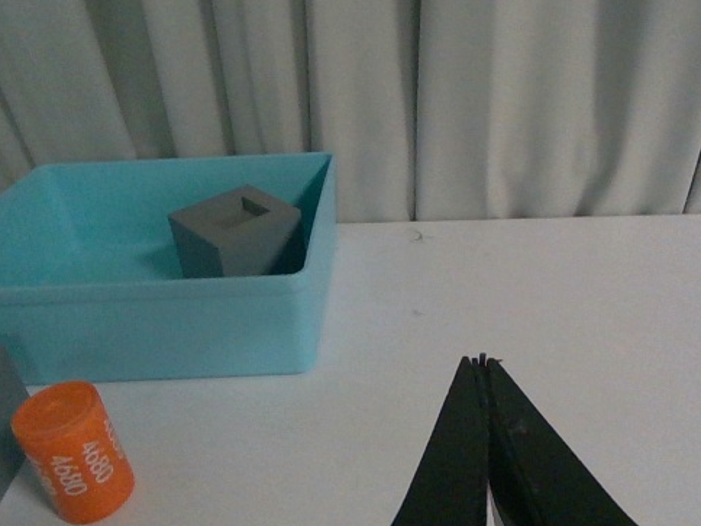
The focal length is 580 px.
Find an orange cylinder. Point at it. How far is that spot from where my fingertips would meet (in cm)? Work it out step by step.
Where the fingertips would meet: at (454, 370), depth ≈ 10.0 cm
Orange cylinder: at (73, 452), depth ≈ 33.5 cm
Forward = object depth - fingertip depth = 33.5 - 10.0 = 23.5 cm
Right of the fingertips ≈ -20.5 cm
Down from the fingertips ≈ 10.2 cm
Straight-line distance = sqrt(forward^2 + right^2 + down^2) = sqrt(23.5^2 + (-20.5)^2 + 10.2^2) = 32.8 cm
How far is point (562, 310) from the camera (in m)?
0.542
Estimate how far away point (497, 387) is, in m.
0.088
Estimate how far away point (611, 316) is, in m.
0.533
